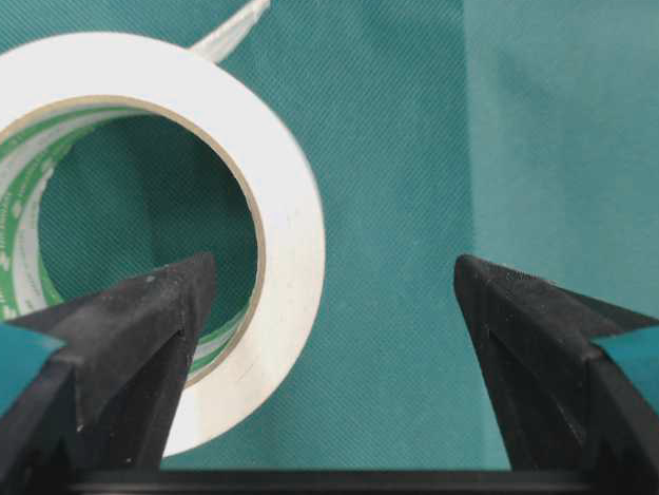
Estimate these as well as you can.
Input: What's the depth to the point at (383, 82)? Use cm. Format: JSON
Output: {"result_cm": 20.4}
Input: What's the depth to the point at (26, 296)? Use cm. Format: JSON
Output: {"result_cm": 19.0}
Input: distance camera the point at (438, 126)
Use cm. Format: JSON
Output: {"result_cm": 20.5}
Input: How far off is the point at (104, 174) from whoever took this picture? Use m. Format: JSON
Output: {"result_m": 0.201}
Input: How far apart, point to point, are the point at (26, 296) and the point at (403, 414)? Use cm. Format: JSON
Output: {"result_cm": 11.8}
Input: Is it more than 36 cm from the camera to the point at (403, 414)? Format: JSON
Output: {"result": false}
